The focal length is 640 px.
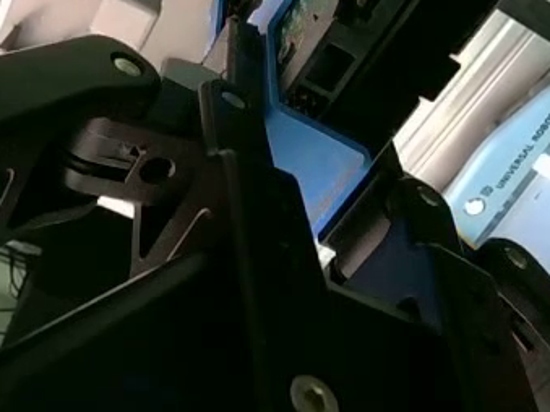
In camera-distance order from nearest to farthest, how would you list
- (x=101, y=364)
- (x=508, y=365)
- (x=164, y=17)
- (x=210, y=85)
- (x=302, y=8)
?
1. (x=101, y=364)
2. (x=508, y=365)
3. (x=210, y=85)
4. (x=302, y=8)
5. (x=164, y=17)

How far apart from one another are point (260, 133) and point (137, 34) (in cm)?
23.6

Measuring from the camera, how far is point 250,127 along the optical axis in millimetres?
111

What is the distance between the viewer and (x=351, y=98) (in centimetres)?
13.5

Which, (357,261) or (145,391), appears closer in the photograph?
(145,391)

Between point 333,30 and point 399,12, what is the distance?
0.014 m

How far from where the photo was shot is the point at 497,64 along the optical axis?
1.644 feet

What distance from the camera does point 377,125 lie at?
0.138 m

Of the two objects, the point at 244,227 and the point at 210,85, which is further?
the point at 210,85

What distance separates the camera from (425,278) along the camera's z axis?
0.342 feet

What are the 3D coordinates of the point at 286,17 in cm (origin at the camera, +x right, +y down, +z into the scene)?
(0.3, -4.6, 15.3)

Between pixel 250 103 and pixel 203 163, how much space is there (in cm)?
2.3

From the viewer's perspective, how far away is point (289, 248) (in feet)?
0.285

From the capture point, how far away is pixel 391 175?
5.43 inches

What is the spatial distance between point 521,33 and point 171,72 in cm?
43.3

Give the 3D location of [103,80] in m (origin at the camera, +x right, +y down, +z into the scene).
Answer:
(-0.027, -0.020, 0.099)

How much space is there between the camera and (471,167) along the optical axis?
20.24 inches

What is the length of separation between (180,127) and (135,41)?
0.770 feet

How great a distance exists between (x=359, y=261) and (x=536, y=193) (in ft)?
1.490

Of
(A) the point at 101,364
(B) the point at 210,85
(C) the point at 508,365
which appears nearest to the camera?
(A) the point at 101,364

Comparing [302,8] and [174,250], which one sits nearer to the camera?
[174,250]

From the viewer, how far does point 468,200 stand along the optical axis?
532 mm

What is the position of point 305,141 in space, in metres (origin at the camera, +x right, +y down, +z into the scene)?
(0.006, -0.013, 0.131)
